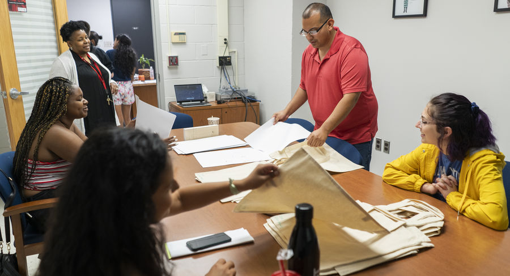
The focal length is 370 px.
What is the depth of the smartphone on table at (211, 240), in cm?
112.7
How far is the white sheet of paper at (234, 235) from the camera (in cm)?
113.0
